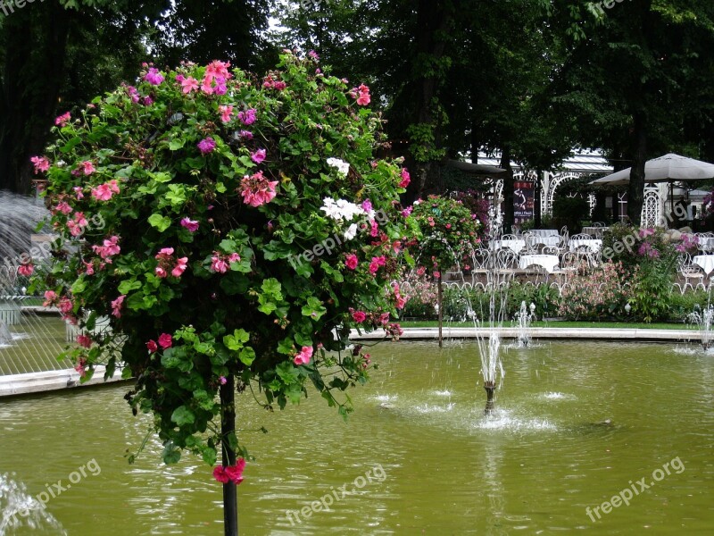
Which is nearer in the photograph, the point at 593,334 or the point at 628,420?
the point at 628,420

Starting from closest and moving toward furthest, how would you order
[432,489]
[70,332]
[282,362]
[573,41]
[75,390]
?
[282,362] → [432,489] → [75,390] → [70,332] → [573,41]

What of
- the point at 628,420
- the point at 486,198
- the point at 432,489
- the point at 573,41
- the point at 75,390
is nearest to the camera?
the point at 432,489

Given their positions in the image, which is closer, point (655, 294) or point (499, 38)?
point (655, 294)

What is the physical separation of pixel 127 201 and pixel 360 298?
1.08 m

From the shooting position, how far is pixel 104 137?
3523 millimetres

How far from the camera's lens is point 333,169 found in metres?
3.51

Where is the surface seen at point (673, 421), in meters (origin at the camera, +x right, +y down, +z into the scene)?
(3.00, 1.45, 7.92)

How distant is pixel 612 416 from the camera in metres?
8.12

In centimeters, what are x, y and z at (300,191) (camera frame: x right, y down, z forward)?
(-24, -32, 349)

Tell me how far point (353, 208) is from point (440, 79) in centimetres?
1980

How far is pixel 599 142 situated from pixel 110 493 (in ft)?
91.2

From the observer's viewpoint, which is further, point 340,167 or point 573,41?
point 573,41

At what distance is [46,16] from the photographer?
18609 mm

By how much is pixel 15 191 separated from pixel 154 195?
17606mm

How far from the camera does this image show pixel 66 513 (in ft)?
18.0

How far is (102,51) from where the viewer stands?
23.4m

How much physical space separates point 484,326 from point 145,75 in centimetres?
1143

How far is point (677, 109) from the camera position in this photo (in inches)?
957

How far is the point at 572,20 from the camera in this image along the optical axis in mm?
20203

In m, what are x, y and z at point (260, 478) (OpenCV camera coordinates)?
(-0.71, 1.55, 6.17)

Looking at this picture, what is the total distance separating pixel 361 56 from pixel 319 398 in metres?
17.9

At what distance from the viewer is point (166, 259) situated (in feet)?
10.3
